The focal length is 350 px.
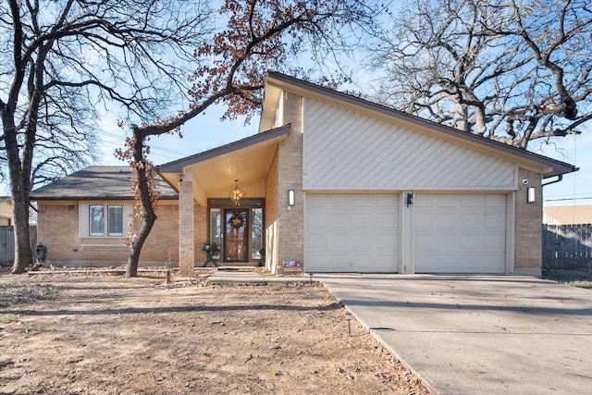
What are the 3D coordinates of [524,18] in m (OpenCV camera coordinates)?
(8.11, -6.38, 12.55)

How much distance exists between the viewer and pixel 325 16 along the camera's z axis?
1103 centimetres

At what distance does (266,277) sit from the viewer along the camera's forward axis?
877 centimetres

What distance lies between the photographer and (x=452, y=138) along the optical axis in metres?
9.41

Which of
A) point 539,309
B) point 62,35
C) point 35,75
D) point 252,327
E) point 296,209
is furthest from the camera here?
point 35,75

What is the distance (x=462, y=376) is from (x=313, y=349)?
1.59 m

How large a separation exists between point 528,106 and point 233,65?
495 inches

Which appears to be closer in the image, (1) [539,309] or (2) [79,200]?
(1) [539,309]

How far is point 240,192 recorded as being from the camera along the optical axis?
13445 millimetres

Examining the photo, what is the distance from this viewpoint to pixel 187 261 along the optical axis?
9.27 metres

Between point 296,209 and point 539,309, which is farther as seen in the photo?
point 296,209

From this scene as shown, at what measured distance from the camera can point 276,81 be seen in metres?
9.40

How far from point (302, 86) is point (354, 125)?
1726 millimetres

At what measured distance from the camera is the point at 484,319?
16.7 feet

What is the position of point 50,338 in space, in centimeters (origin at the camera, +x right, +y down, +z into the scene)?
(-307, 176, 441)

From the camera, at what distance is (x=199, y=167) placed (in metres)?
9.50

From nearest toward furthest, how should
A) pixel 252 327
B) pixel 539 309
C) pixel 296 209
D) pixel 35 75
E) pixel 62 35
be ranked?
pixel 252 327 → pixel 539 309 → pixel 296 209 → pixel 62 35 → pixel 35 75

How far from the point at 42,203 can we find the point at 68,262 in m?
2.54

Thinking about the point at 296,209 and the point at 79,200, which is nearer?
the point at 296,209

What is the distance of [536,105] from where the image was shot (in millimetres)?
14805

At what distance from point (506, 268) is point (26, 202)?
15.9 meters

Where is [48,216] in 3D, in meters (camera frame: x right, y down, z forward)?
(-9.78, 0.77, 13.95)

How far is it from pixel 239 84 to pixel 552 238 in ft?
43.9
